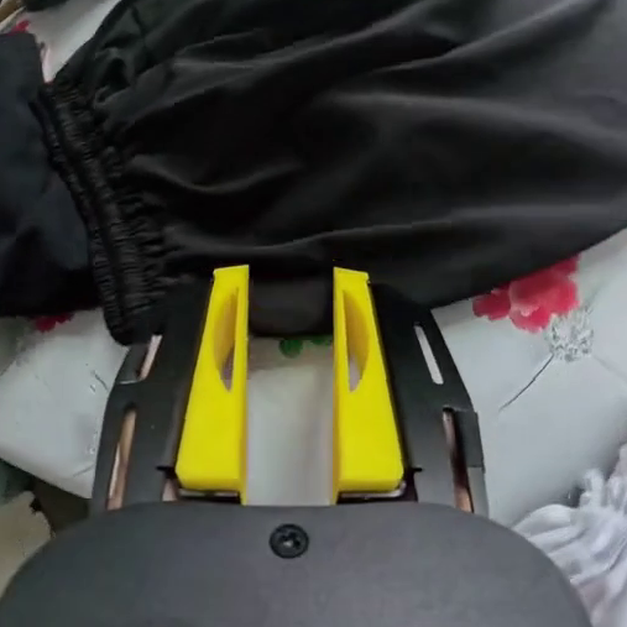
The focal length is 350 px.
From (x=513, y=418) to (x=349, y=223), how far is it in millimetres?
112

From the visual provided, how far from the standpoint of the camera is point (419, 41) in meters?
0.135

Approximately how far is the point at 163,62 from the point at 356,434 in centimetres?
21.6

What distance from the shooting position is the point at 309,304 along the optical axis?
0.148 m

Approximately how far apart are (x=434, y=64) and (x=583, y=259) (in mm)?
118

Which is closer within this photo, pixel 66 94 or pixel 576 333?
pixel 576 333

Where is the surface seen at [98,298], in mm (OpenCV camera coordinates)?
(-113, -5, 163)

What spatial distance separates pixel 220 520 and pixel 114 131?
0.640ft

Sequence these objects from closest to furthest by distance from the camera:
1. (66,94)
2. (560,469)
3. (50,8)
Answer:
(560,469), (66,94), (50,8)

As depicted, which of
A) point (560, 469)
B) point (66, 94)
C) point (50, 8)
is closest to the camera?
point (560, 469)

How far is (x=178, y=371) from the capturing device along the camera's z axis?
81 mm

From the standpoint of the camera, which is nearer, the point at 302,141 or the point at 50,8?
the point at 302,141

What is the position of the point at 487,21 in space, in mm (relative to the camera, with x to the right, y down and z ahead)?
(104, -162, 139)

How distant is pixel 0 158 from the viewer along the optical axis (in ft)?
0.476

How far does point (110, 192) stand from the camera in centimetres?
15.9

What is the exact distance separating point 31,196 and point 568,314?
0.284 meters

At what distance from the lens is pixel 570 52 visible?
0.438ft

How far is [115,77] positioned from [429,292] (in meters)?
0.223

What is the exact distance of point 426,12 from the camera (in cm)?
13.3

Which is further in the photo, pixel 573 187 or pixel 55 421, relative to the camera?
pixel 55 421

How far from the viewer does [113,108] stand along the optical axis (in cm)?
15.8

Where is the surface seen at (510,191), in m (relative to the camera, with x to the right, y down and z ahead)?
(0.090, -0.053, 0.138)

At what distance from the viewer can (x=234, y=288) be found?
10.8 centimetres
